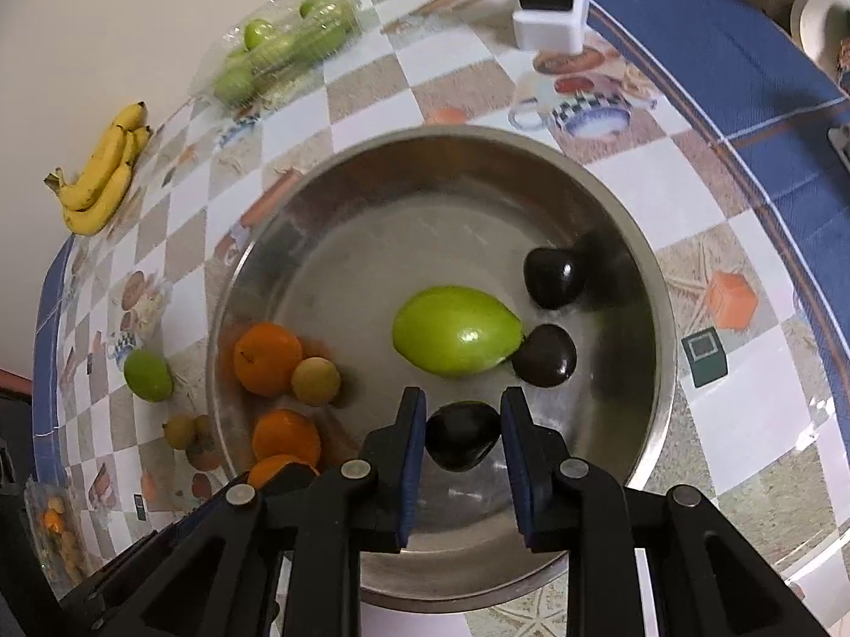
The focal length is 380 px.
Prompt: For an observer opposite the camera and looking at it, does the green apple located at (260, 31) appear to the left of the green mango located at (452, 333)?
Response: no

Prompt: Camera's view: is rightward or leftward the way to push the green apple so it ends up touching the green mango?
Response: rightward

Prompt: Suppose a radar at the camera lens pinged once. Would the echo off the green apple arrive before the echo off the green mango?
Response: no

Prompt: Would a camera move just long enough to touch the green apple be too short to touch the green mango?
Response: no

